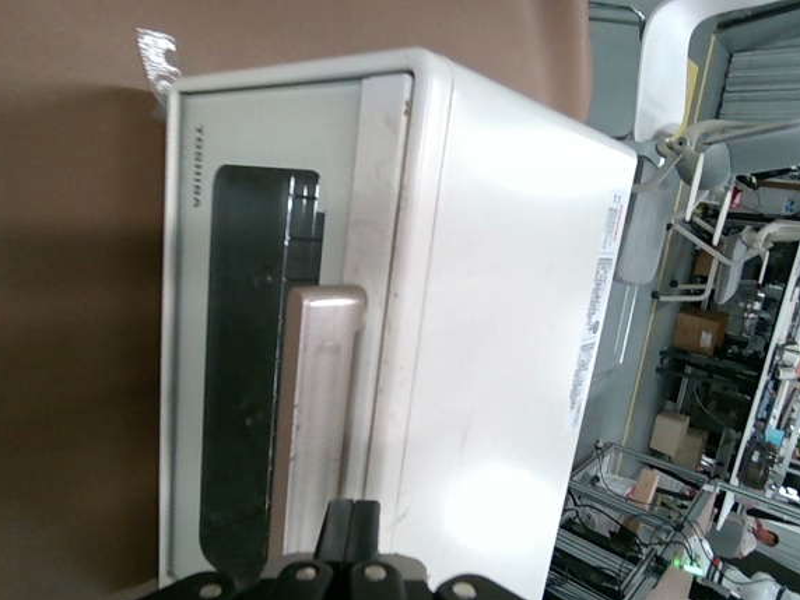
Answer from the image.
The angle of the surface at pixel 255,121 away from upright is 3°.
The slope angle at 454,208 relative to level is 3°.
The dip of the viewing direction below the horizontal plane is 39°.
